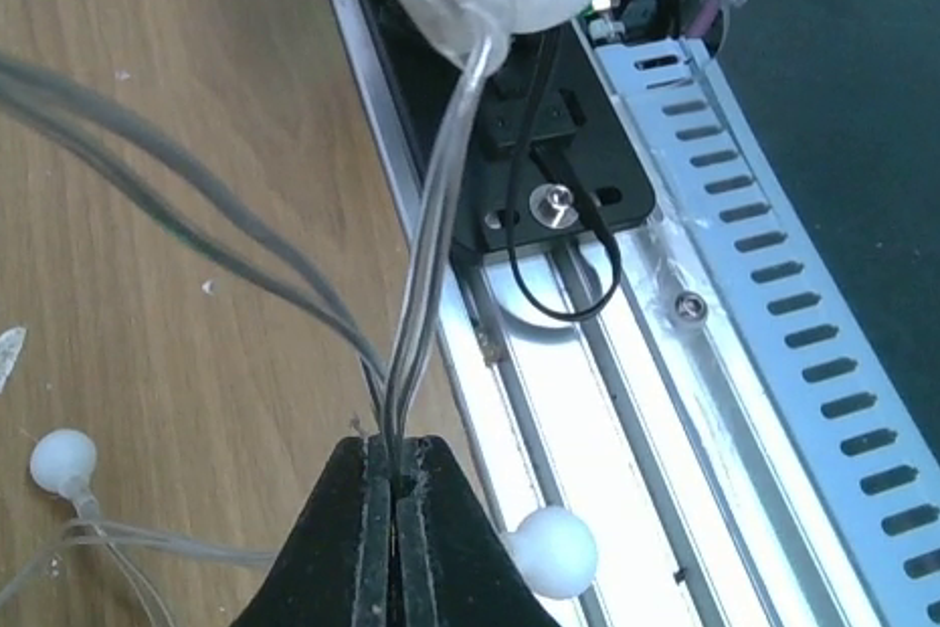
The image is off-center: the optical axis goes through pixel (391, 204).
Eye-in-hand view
In the camera's frame, with x forward, y left, z up, what is the (x, y, z) position of the white ball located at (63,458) in metres? -> (0.203, 0.084, -0.065)
how far is the white bulb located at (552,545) from the camera along each axis (x forward, y left, z up)? give three numbers in metres. -> (0.204, -0.042, -0.088)
